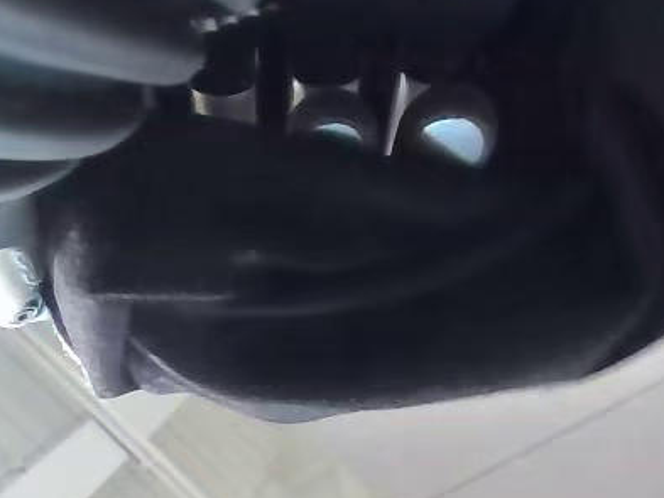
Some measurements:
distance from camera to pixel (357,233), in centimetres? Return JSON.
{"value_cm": 7.8}

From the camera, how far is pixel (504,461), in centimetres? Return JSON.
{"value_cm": 184.5}

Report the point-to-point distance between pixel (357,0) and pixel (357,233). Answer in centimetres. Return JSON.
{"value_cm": 3.0}

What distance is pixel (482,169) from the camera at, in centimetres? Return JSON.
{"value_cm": 8.6}

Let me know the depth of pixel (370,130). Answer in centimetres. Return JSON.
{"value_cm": 9.1}

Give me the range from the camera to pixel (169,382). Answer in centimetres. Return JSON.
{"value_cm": 8.5}

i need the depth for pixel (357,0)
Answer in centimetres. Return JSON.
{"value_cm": 7.3}

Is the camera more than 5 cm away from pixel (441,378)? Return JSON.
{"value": true}

